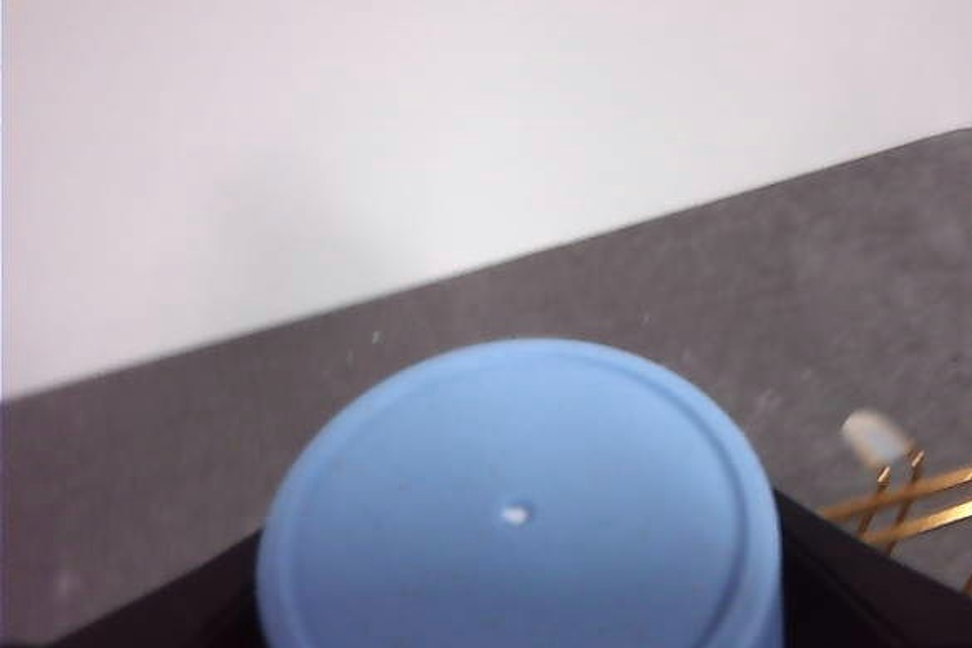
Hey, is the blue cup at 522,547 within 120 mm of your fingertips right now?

Yes.

